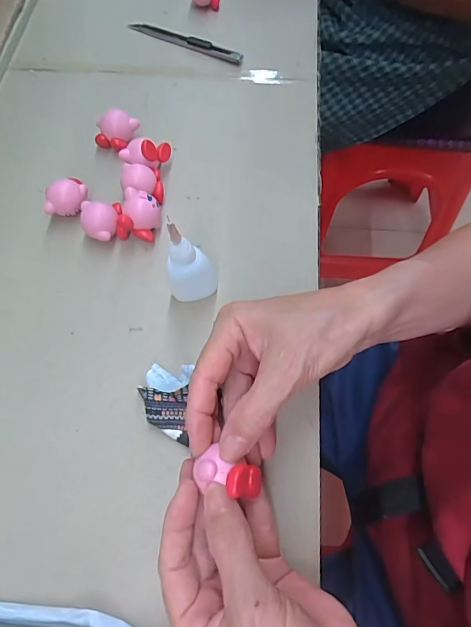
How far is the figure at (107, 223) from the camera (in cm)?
34.2
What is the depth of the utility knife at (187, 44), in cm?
45.2
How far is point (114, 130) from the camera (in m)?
0.372
